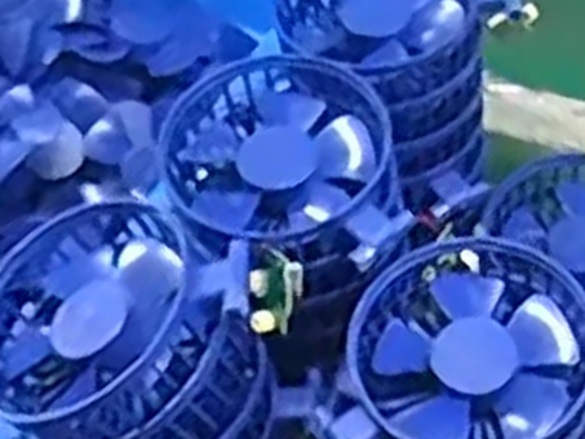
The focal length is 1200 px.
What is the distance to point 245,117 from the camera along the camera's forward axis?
505 millimetres

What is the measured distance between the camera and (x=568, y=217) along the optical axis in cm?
56.0

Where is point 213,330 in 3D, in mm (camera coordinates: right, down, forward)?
(-27, 38, 418)

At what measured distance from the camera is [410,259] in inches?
17.92

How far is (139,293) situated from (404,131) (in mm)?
151

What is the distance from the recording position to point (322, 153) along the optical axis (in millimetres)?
481

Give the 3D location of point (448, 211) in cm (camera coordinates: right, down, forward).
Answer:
(7.1, -0.4, 54.6)

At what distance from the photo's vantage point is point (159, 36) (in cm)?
64.3

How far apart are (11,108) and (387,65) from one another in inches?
7.84

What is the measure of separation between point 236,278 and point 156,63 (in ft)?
0.855

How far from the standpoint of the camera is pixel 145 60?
643mm

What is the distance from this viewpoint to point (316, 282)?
46.5cm

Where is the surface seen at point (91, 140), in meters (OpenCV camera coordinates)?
(-0.099, -0.039, 0.607)

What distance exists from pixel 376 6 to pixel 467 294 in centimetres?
15.3

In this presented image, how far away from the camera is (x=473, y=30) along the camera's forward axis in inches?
20.60

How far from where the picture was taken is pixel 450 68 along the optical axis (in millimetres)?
522
